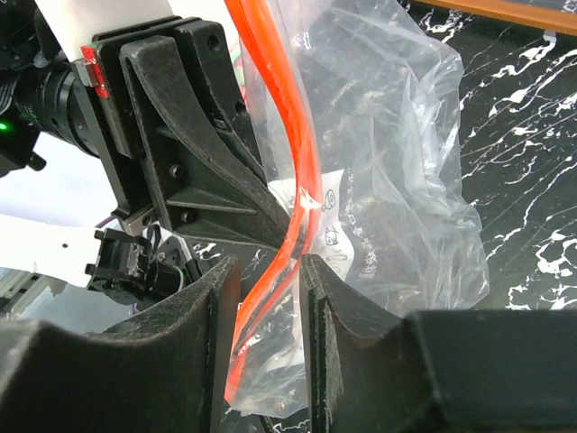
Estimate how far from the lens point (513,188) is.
approximately 356 millimetres
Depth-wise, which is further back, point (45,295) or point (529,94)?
point (45,295)
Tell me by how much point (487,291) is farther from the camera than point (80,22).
approximately 192 millimetres
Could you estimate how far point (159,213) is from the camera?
approximately 192 millimetres
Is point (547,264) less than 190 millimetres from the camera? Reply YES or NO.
NO
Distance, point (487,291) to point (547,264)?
approximately 55 millimetres
